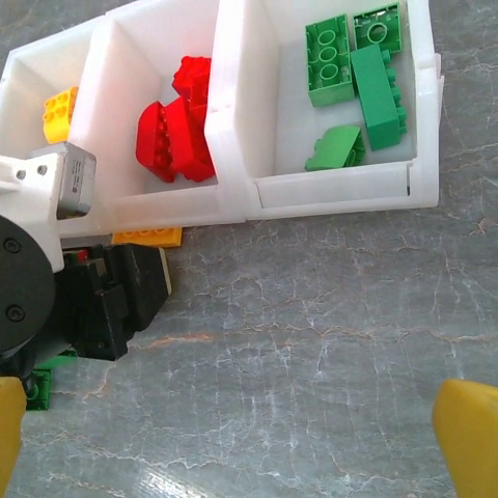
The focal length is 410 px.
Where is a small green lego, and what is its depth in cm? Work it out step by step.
Position in the image: (376, 26)
Endpoints: (355, 31), (399, 28)
Apparent span = √((399 - 355)² + (31 - 28)²) = 44 px
Actual span ≈ 3.0 cm
Depth = focal length · actual span / apparent span = 410 · 3.0 / 44 = 28.0 cm
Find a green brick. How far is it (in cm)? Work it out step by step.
Position in the image: (385, 116)
Endpoints: (369, 45), (392, 145)
Apparent span = √((392 - 369)² + (145 - 45)²) = 103 px
Actual span ≈ 7.0 cm
Depth = focal length · actual span / apparent span = 410 · 7.0 / 103 = 27.9 cm
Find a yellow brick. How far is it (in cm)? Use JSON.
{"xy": [60, 106], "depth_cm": 39.2}
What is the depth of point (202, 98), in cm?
32.0
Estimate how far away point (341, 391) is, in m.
0.247
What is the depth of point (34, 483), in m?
0.320
